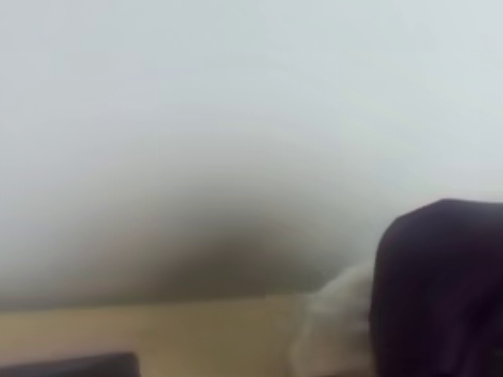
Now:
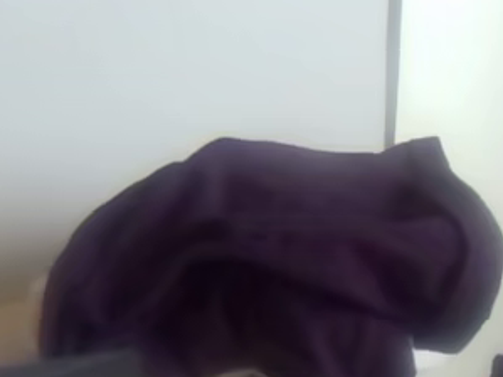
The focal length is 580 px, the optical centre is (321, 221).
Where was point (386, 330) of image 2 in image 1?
out of view
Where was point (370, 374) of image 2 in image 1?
out of view
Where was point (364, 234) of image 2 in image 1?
out of view
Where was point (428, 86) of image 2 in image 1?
out of view
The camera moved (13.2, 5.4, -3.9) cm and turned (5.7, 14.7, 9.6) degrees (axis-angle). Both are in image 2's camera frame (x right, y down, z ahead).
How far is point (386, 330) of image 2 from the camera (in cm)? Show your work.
Match in image 1: out of view, so can't triangulate
Depth ≈ 29.3 cm
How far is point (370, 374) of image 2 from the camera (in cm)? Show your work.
Match in image 1: out of view, so can't triangulate
Depth ≈ 29.4 cm
